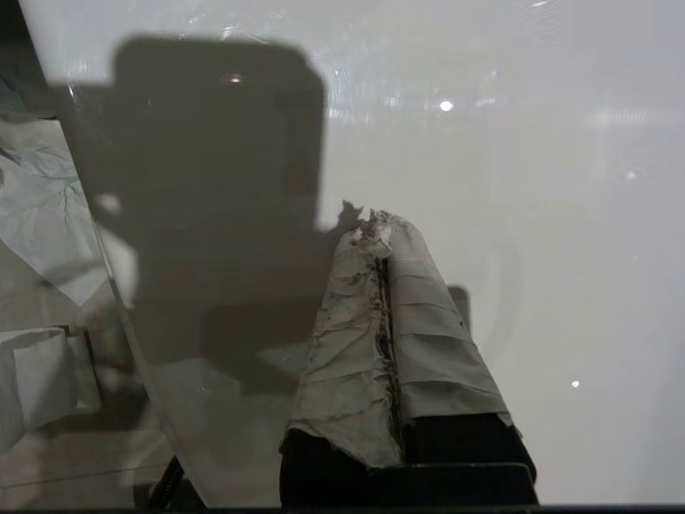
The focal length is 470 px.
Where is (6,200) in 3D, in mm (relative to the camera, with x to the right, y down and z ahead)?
(-363, -61, 495)

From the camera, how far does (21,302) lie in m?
0.528

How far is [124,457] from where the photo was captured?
59.8 cm

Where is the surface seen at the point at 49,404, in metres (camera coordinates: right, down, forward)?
(-0.343, 0.173, 0.537)

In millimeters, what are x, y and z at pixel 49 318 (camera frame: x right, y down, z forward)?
(-342, 71, 537)

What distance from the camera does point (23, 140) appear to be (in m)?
0.485

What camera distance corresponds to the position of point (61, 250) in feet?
1.707

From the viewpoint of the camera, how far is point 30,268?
1.720 ft

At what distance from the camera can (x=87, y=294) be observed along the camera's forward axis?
54.2 centimetres

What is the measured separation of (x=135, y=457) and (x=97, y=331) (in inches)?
7.22

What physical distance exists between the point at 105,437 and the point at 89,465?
0.053 m

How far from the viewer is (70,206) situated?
509mm

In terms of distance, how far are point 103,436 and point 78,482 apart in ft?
0.279

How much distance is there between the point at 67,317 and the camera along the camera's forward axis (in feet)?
1.779

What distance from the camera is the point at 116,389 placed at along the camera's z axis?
0.573m
